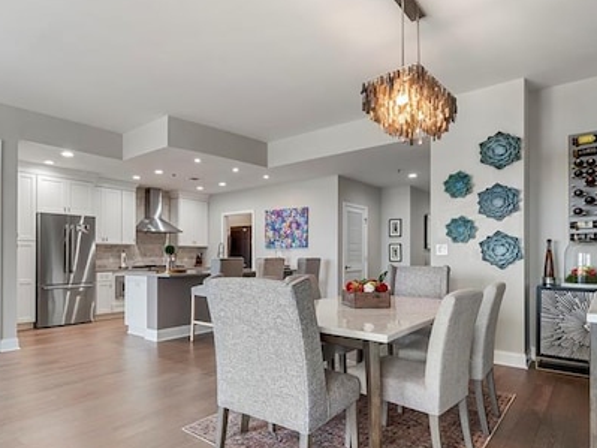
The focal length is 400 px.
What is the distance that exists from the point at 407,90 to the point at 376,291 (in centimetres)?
128

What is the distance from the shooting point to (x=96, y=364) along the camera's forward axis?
3582 mm

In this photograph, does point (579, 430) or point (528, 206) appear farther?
point (528, 206)

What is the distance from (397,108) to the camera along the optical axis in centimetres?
278

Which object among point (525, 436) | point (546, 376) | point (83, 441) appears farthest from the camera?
point (546, 376)

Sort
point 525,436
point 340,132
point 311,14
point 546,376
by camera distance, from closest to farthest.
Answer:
point 525,436 → point 311,14 → point 546,376 → point 340,132

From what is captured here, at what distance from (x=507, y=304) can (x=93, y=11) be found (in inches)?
169

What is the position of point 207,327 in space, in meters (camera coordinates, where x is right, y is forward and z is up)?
(-1.27, 5.29, -1.42)

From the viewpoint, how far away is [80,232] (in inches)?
238

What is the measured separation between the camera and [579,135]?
4.33 metres

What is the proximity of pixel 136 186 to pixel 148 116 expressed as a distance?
288 cm

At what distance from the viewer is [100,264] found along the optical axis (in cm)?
686

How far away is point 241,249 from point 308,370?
6.69 m

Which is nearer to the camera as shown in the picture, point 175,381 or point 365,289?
point 365,289

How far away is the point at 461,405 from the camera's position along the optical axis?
216cm

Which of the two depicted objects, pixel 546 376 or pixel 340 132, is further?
pixel 340 132

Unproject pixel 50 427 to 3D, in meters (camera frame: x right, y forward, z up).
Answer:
(-1.54, 2.20, -1.26)

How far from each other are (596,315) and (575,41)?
271 cm

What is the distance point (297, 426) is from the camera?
64.9 inches

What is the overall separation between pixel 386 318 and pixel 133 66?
299 centimetres

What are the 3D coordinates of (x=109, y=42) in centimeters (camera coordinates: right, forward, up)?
(-149, 310, 140)

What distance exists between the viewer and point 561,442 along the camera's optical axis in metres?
2.40

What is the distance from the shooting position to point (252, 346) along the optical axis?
1.73 m
